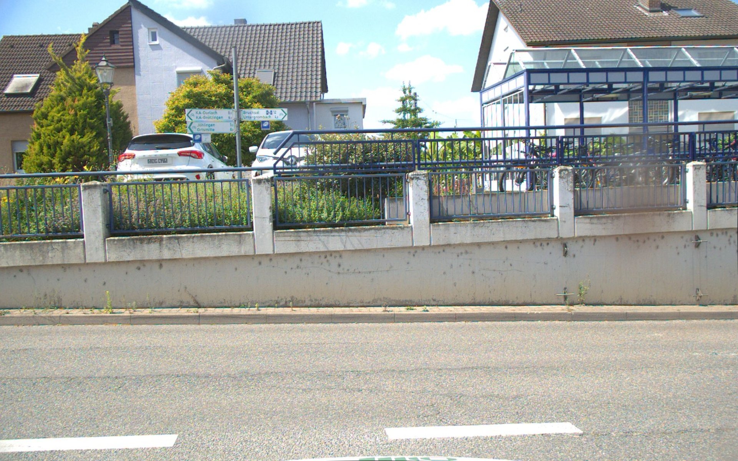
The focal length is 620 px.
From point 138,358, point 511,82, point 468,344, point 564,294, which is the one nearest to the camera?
point 138,358

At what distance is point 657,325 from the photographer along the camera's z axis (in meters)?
9.84

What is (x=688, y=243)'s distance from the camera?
440 inches

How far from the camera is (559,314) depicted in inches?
404

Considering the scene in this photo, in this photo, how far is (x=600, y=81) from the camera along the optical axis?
44.1ft

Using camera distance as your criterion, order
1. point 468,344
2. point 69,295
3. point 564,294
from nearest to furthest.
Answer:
1. point 468,344
2. point 69,295
3. point 564,294

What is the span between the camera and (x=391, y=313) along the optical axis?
982 centimetres

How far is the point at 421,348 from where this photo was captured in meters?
7.82

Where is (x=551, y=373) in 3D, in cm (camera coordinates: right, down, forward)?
(188, 148, 660)

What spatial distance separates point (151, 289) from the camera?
384 inches

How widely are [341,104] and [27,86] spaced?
1515 centimetres

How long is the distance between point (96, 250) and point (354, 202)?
163 inches

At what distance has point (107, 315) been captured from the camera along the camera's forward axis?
9.22 m

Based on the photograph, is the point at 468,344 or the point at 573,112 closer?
the point at 468,344

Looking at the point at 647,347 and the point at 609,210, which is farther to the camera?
the point at 609,210

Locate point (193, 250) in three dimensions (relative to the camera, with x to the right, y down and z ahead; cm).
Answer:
(-284, 35, 969)

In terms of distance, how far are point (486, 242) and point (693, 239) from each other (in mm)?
3965

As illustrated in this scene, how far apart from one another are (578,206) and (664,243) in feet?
5.59

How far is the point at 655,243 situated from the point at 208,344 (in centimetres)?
790

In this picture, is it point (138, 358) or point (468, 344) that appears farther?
point (468, 344)

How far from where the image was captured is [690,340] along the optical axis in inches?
341

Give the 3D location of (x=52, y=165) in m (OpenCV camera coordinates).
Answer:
(-12.34, -2.25, 23.77)

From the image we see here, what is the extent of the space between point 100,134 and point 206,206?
17.4 m
